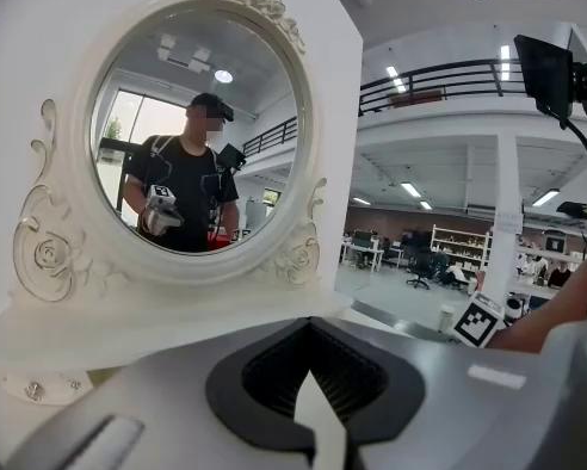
**Question:** How do pixel x=172, y=332 and pixel x=428, y=277 compare, which is closer to the camera?
1. pixel x=172, y=332
2. pixel x=428, y=277
**Answer:** 1. pixel x=172, y=332

**Question:** How do pixel x=332, y=276 and pixel x=437, y=98 compare, which is closer to the camera?
1. pixel x=332, y=276
2. pixel x=437, y=98
**Answer:** 1. pixel x=332, y=276

**Question:** How do pixel x=288, y=69 and pixel x=370, y=101 compare, which is closer to the camera?
1. pixel x=288, y=69
2. pixel x=370, y=101
**Answer:** 1. pixel x=288, y=69

**Question:** What distance separates pixel x=465, y=243 from the camera?
1. 28.9 feet
2. 8.7 feet
3. 13.0 feet
4. 19.4 feet
**Answer:** 3. 13.0 feet

**Question:** I need the actual distance from pixel x=437, y=98 to pixel x=370, y=101, not the on-screen one.
1. 3.7 feet
2. 1.7 feet
3. 8.0 feet
4. 0.8 feet
**Answer:** 1. 3.7 feet

